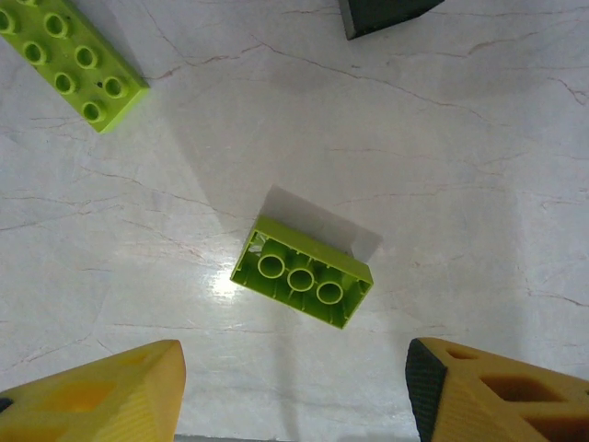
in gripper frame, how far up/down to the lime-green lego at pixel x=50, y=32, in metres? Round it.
up 0.08 m
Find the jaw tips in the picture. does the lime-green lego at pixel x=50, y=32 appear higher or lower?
higher
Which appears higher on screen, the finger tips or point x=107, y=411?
the finger tips
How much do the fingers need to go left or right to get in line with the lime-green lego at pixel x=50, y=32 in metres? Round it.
left 0.10 m
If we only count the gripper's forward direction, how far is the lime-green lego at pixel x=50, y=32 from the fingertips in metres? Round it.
0.10 m
